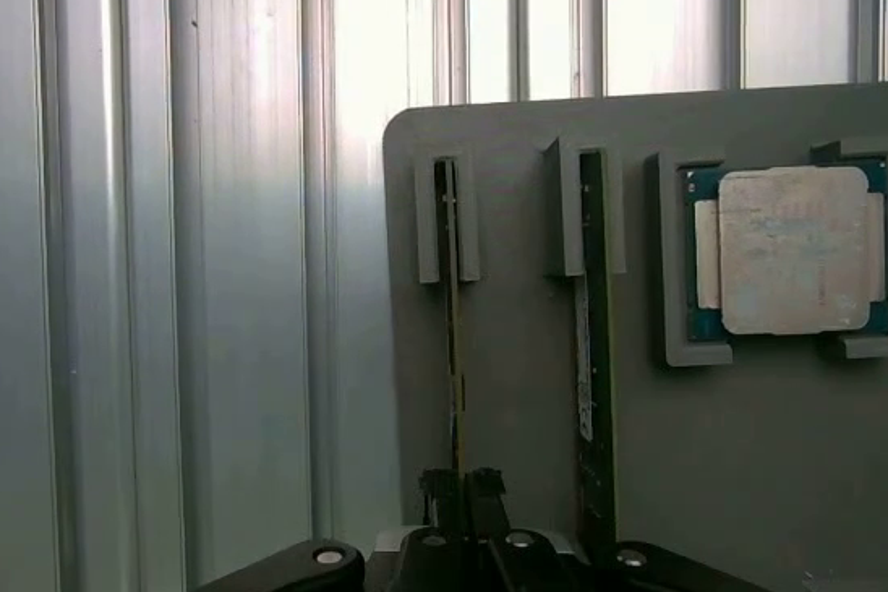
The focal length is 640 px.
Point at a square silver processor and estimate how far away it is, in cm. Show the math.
Location: (796, 260)
Edge pixels: (800, 167), (800, 333)
Size in the image = 333 − 167 = 166 px
Real size ≈ 4.3 cm
Distance = focal length × real size ÷ size in the image = 640 × 4.3 ÷ 166 = 16.6 cm
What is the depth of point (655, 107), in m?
0.18
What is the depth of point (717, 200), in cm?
16.5
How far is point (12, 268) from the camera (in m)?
0.19
